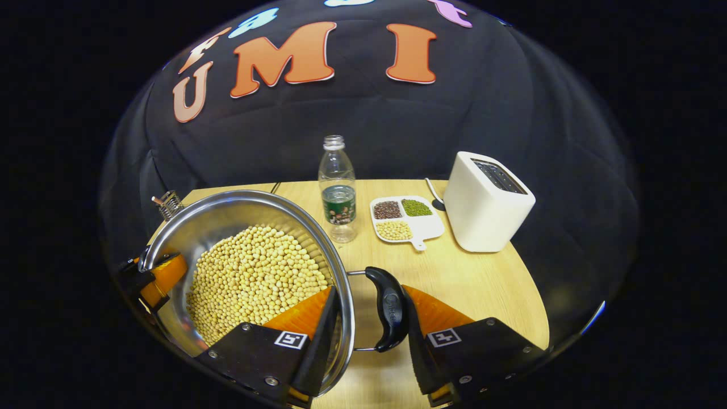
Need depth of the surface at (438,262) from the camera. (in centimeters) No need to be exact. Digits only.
27

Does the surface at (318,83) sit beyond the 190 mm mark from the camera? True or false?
True.

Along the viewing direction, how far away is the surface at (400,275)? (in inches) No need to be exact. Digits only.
10

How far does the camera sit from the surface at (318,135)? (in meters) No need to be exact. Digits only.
0.50

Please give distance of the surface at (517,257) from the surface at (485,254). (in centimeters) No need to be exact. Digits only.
8

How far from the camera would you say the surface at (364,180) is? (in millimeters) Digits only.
522

